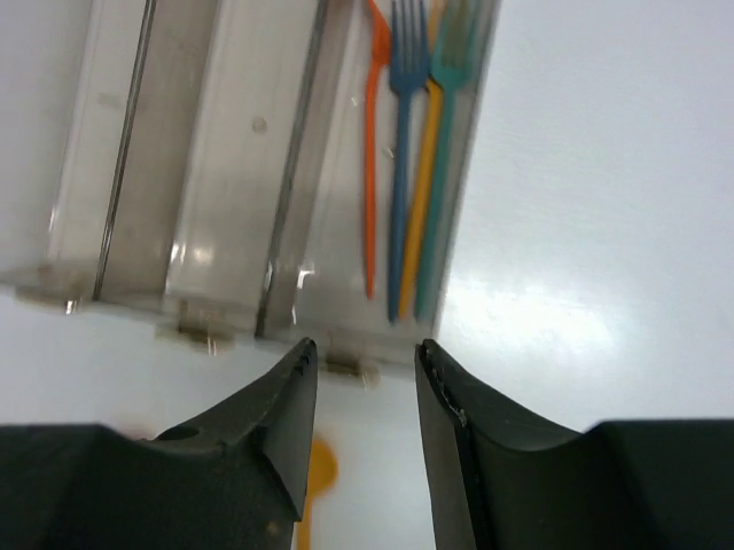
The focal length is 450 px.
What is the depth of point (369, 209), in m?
0.25
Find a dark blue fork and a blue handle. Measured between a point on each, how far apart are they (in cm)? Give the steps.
Dark blue fork: pixel (408, 60), depth ≈ 24.3 cm
Blue handle: pixel (398, 224), depth ≈ 24.6 cm
Offset across the image ≈ 8.9 cm
Depth offset = 24.6 - 24.3 = 0.3 cm
Distance = √(offset across the image² + depth offset²) = √(8.9² + 0.3²) = 8.9 cm
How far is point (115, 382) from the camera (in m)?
0.27
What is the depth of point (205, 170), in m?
0.26
